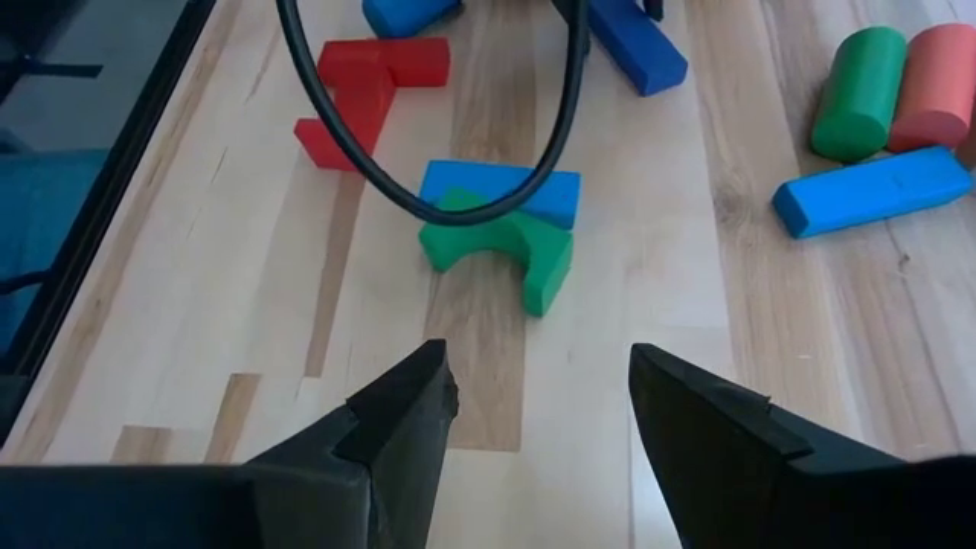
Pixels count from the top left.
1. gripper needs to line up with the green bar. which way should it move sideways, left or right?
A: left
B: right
B
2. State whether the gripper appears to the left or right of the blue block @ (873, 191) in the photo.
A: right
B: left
B
